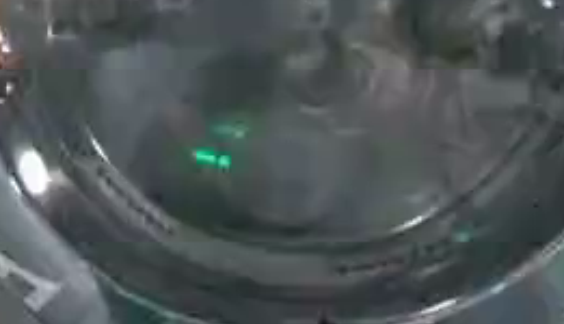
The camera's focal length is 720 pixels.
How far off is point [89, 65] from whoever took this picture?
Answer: Approximately 0.513 meters.
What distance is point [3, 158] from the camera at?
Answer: Approximately 0.467 meters.
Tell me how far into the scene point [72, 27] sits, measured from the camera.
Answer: Approximately 0.506 meters.
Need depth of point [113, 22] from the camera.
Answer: Approximately 0.511 meters.
